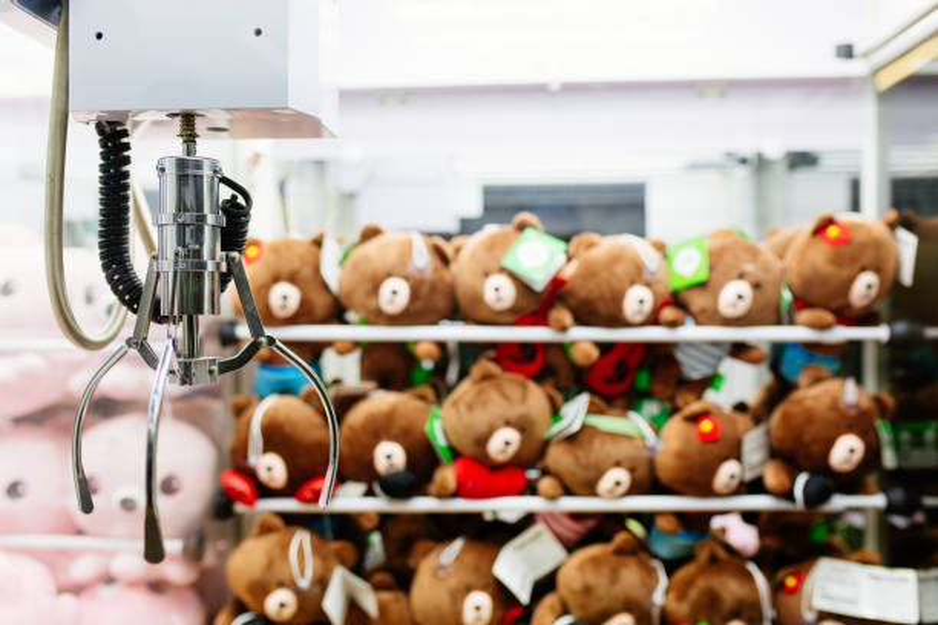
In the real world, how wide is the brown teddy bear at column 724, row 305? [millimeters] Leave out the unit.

154

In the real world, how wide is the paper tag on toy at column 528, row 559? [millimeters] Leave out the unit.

67

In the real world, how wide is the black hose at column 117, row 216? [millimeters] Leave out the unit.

24

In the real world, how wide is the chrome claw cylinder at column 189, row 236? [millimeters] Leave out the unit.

48

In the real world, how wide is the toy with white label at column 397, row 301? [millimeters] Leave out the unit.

152

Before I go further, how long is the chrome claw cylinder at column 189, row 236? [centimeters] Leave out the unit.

12.0

